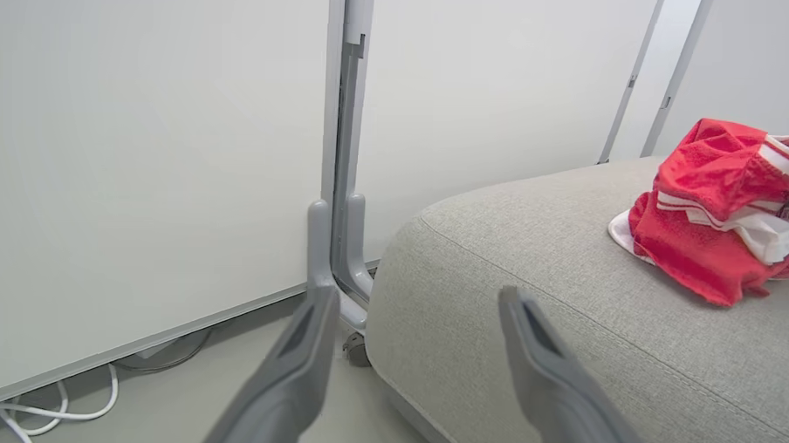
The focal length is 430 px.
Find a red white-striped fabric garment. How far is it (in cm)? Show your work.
Position in the image: (749, 214)
Opposite edges: (752, 292), (781, 136)
Apparent size = √((781 − 752)² + (292 − 136)²) = 159 px
Real size ≈ 13.5 cm
Depth = focal length × real size / apparent size = 430 × 13.5 / 159 = 36.5 cm
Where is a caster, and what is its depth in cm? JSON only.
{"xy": [353, 345], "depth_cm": 73.5}
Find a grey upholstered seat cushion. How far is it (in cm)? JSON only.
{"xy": [779, 393], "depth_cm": 30.2}
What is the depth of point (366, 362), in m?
0.746
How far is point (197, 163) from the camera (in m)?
0.562
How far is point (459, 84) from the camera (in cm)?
85.0
